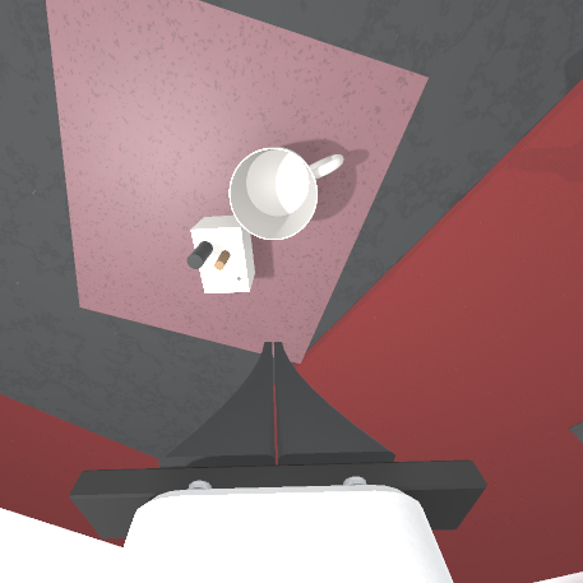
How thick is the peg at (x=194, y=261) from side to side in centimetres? About 1.9 cm.
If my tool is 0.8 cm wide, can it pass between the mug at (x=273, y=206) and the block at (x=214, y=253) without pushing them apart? Yes.
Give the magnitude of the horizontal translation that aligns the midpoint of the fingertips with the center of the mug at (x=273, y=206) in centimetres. About 2.6 cm.
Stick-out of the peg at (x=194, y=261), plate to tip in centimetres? About 4.4 cm.
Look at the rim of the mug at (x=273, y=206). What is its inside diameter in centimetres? About 8.8 cm.
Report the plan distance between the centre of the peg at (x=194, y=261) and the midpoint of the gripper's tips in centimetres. About 11.2 cm.
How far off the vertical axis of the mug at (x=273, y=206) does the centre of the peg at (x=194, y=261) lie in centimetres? About 11.1 cm.
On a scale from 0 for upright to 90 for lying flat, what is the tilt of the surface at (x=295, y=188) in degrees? About 90°.
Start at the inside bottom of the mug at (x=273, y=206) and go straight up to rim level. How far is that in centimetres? About 8.3 cm.
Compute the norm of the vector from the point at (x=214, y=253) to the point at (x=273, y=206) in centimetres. About 10.1 cm.
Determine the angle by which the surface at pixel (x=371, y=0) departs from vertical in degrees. About 90°.
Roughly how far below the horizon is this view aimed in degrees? About 60°.
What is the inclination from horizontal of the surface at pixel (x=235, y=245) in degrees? About 2°.
